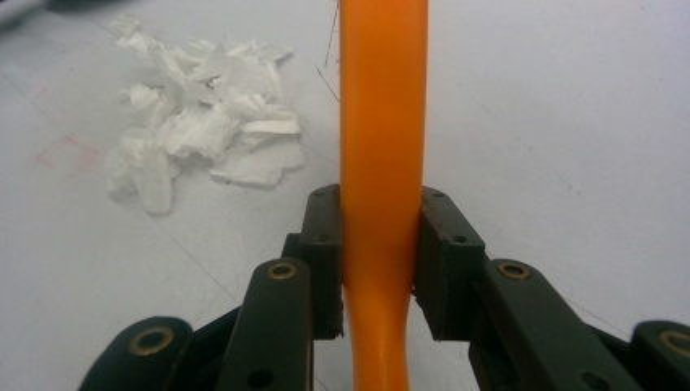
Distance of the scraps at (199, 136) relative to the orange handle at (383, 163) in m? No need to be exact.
Straight line: 0.18 m.
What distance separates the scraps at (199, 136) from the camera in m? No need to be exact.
0.23 m, roughly.
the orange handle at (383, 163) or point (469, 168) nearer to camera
The orange handle at (383, 163) is closer.
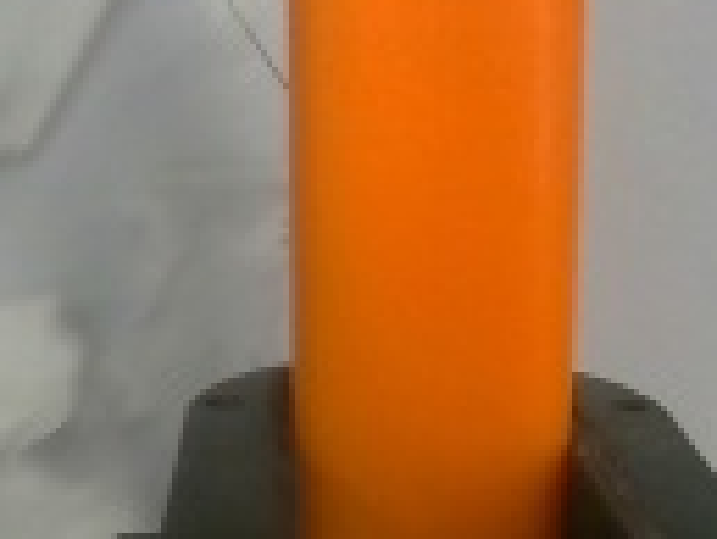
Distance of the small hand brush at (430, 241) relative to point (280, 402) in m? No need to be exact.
Straight line: 0.03 m.
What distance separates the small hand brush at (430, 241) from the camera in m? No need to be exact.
0.09 m, roughly.
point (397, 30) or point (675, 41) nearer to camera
Point (397, 30) is closer.
